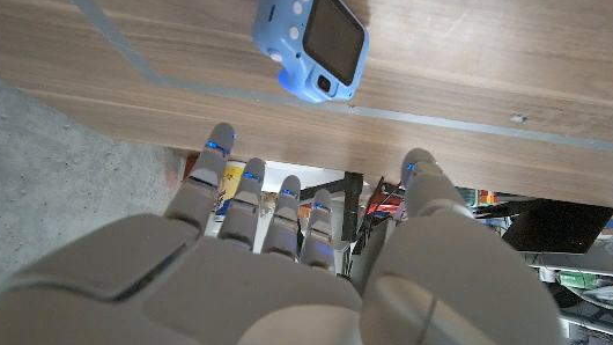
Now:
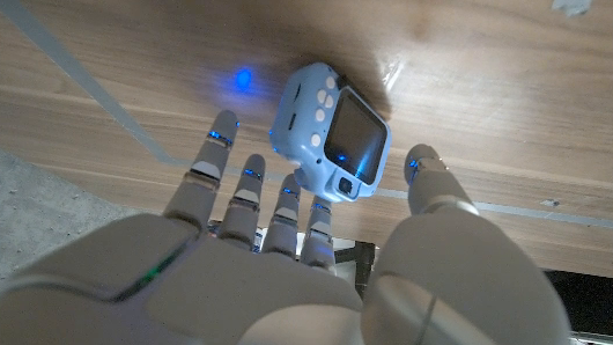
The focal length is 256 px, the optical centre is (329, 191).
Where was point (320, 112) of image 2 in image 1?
[298, 5]
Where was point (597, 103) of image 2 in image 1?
[555, 1]
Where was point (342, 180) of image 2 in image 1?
[321, 77]
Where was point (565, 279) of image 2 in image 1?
[539, 207]
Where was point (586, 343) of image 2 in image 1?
[553, 270]
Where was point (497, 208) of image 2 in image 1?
[471, 127]
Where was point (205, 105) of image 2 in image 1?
[188, 11]
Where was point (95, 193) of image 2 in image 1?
[85, 124]
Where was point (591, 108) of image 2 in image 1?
[551, 6]
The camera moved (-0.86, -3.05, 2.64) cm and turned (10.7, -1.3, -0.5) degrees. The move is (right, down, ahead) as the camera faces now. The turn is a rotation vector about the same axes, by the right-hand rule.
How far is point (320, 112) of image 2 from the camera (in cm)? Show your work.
In image 1: (298, 5)
Lens distortion: small, but non-square pixels can throw off triangulation
Depth by eye ≈ 13.5 cm
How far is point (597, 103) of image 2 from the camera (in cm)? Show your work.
In image 1: (555, 1)
Lens distortion: small, but non-square pixels can throw off triangulation
Depth by eye ≈ 14.9 cm
